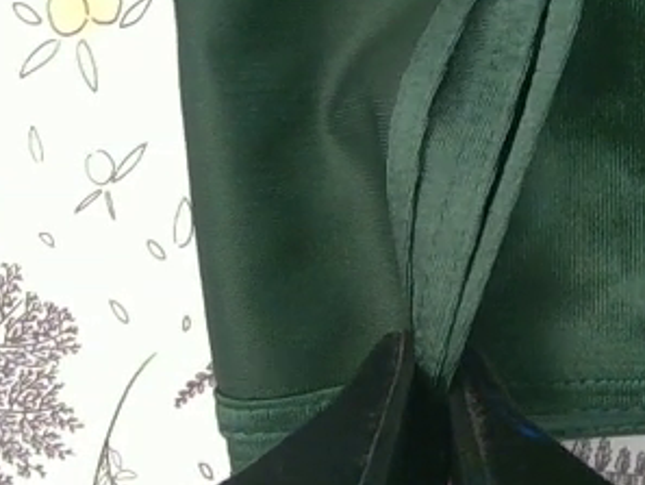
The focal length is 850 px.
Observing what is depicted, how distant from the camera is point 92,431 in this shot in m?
0.19

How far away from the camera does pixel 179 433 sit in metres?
0.18

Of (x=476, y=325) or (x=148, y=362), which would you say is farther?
(x=148, y=362)

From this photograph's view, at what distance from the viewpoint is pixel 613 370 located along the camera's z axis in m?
0.15

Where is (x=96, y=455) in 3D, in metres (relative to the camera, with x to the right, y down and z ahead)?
(-0.047, 0.045, 0.187)

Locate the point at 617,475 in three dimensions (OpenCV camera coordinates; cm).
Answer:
(5.6, 4.4, 15.5)

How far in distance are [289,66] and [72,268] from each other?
0.06 metres

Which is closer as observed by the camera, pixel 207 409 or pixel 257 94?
pixel 257 94

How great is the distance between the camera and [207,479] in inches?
7.09

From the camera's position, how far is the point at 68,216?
0.18 meters

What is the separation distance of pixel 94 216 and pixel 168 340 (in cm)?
2.9

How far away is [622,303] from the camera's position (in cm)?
14.9

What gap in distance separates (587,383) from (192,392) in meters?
0.08

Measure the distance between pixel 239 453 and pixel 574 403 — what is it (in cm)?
6.6

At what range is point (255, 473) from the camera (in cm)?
8.7

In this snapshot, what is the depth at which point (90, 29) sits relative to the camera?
177mm

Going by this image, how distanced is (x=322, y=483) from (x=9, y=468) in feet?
0.43

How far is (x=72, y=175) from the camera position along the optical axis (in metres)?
0.18

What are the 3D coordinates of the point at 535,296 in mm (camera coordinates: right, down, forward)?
(39, 10, 153)

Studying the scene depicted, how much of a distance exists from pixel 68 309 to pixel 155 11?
63 mm

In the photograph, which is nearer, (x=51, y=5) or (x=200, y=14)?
(x=200, y=14)
